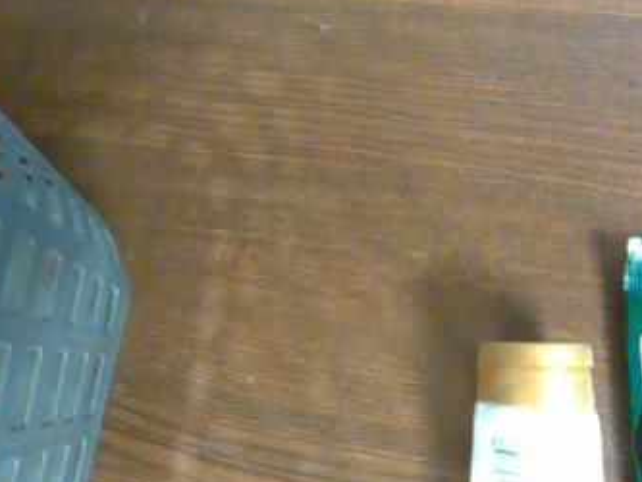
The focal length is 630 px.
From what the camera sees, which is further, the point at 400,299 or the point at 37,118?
the point at 37,118

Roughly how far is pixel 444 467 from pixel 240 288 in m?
0.133

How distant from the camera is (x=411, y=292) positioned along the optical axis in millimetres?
323

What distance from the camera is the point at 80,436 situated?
29.0cm

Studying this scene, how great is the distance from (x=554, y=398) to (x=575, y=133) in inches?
5.72

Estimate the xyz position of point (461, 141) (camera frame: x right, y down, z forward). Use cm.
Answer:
(7.5, -5.4, 33.9)

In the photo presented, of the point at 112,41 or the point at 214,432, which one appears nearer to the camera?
the point at 214,432

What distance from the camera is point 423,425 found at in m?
0.308

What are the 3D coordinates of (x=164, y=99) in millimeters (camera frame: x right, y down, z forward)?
(-93, -84, 363)

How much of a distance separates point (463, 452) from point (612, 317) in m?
0.097

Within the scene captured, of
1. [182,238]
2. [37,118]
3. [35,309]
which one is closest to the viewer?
[35,309]

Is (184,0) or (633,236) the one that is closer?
(633,236)

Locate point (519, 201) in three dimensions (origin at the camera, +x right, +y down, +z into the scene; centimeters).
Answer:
(10.2, -2.1, 32.8)

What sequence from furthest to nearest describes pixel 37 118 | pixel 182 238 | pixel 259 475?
1. pixel 37 118
2. pixel 182 238
3. pixel 259 475

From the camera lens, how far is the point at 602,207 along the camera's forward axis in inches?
12.75

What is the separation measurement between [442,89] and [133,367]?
0.737ft

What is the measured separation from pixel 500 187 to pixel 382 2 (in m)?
0.130

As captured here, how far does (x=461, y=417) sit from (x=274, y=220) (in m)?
0.136

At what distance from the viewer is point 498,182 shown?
332mm

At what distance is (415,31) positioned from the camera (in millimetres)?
358

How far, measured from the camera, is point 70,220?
9.72 inches

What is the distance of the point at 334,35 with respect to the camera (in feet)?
1.189

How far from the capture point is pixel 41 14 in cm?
38.7
